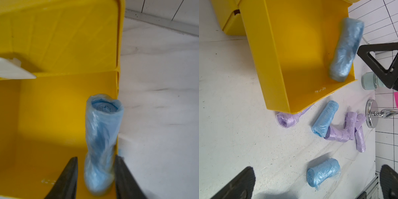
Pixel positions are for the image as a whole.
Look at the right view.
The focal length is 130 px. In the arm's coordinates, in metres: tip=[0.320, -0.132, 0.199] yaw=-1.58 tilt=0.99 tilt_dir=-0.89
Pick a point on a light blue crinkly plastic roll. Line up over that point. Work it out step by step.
Light blue crinkly plastic roll: at (345, 49)
Spot straight below the gripper: (231, 137)
Gap right in the picture ~ 0.140 m
Gap up in the picture ~ 0.148 m
Picture right, in the arm's axes = (cos(yaw), sin(yaw)) = (cos(-1.58), sin(-1.58)) = (-0.009, -1.000)
Picture up, in the arm's axes = (-sin(yaw), cos(yaw)) = (1.000, -0.009)
Move = gap right * picture right + gap up * picture up = 0.140 * (-0.009, -1.000) + 0.148 * (1.000, -0.009) = (0.147, -0.141) m
Goal = tip + move = (0.320, -0.132) + (0.147, -0.141) = (0.467, -0.273) m
Distance to move = sqrt(0.147**2 + (-0.141)**2) = 0.204 m
Already lined up (within 0.02 m)? 0.204 >= 0.02, so no
